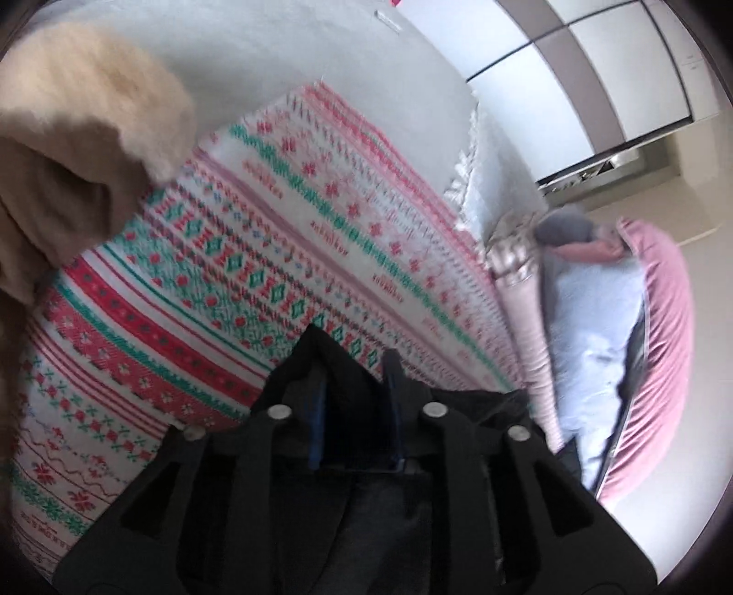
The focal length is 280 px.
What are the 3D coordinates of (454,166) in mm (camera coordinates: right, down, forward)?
(170, -213, 431)

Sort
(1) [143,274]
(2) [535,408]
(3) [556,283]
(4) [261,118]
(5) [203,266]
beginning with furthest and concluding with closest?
(2) [535,408] > (3) [556,283] > (4) [261,118] > (5) [203,266] > (1) [143,274]

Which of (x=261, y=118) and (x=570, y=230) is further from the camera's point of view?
(x=570, y=230)

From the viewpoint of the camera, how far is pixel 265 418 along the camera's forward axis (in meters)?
0.072

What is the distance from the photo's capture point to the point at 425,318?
282mm

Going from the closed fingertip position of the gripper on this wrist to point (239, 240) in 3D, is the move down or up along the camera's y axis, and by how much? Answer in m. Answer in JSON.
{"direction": "up", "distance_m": 0.066}

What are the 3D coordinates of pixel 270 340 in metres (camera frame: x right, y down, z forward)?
(-0.053, 0.031, 0.166)

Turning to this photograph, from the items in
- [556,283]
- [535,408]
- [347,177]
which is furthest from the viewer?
[535,408]

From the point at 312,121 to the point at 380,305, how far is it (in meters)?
0.192

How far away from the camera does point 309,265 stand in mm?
200

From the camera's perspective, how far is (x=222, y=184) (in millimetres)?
166

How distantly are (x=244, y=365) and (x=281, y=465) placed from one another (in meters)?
0.100

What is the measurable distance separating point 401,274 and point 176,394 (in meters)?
0.217

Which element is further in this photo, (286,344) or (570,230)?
(570,230)

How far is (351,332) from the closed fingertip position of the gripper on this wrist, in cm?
8.2

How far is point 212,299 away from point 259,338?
0.037 m

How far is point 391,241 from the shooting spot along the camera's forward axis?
272 mm

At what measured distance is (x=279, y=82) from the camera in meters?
0.230

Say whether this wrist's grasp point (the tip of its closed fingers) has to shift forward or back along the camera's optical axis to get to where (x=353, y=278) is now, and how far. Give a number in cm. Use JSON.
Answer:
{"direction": "forward", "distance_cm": 9.8}

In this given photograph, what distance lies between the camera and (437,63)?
665 mm

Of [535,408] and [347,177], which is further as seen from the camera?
[535,408]

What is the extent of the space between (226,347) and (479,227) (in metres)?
0.418

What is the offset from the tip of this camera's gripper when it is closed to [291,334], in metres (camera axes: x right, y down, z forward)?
(-0.041, -0.006, 0.047)

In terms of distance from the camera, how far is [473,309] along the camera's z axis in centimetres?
34.9

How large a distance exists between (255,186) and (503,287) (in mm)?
371

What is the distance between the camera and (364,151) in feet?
0.917

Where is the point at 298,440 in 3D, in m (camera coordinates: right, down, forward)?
(-0.016, 0.041, 0.068)
